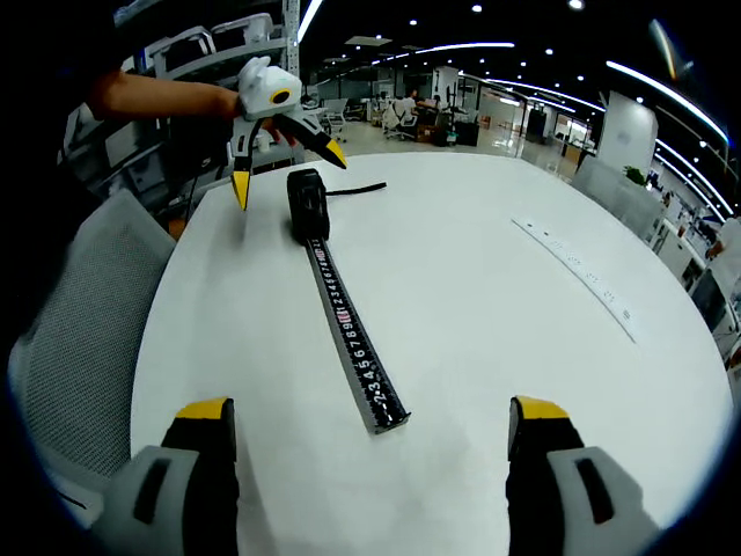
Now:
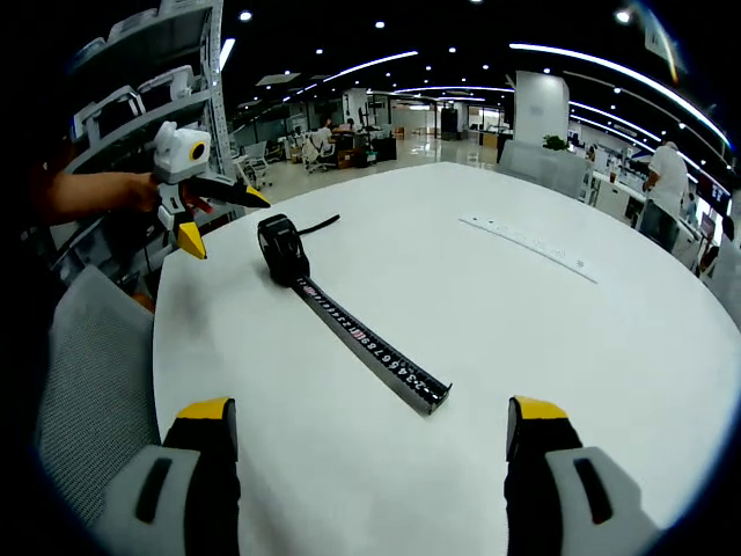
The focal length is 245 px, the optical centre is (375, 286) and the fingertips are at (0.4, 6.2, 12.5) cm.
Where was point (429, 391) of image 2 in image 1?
[386, 409]
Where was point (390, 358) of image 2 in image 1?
[364, 355]
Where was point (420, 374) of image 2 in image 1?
[385, 386]
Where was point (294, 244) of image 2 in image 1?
[316, 203]
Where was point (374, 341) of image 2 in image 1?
[356, 329]
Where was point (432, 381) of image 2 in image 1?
[394, 399]
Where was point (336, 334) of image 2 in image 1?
[324, 309]
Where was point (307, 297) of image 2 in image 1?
[313, 260]
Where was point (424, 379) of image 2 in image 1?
[387, 393]
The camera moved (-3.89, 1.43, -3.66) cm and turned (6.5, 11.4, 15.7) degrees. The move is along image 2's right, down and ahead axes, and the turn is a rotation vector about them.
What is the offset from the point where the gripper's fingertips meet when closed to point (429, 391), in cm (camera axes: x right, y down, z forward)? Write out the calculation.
In image 1: (386, 409)
Lens distortion: small
With the camera's turn undone = (386, 409) rotated by (-6.5, -11.4, -15.7) degrees = (376, 444)
Parallax in x = 376 - 429 = -53 px
Pixels from centre = 376 - 375 = 1 px
Depth = (focal length * move right - pixels from centre * move ahead) / parallax = (245 * (-3.89) - 1 * (-3.66)) / (-53) = (-953.05 - (-3.66)) / (-53) = -949.39 / (-53) = 17.9 cm
Right of the camera: about 4.3 cm
Down from the camera: about 8.3 cm
From the fingertips = (right, down, depth) - fingertips = (4.3, 8.3, 17.9) - (0.4, 6.2, 12.5) = (3.9, 2.1, 5.4) cm
If I closed now, would that point be between the fingertips? no
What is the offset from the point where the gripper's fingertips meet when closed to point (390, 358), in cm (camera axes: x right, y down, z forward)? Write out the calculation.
In image 1: (364, 355)
Lens distortion: small
With the camera's turn undone = (364, 355) rotated by (-6.5, -11.4, -15.7) degrees = (338, 395)
Parallax in x = 338 - 390 = -52 px
Pixels from centre = 338 - 375 = -37 px
Depth = (focal length * move right - pixels from centre * move ahead) / parallax = (245 * (-3.89) - (-37) * (-3.66)) / (-52) = (-953.05 - 135.42) / (-52) = -1088.47 / (-52) = 20.9 cm
Right of the camera: about 1.3 cm
Down from the camera: about 6.4 cm
From the fingertips = (right, down, depth) - fingertips = (1.3, 6.4, 20.9) - (0.4, 6.2, 12.5) = (0.9, 0.2, 8.4) cm
If I closed now, would that point be between the fingertips? no
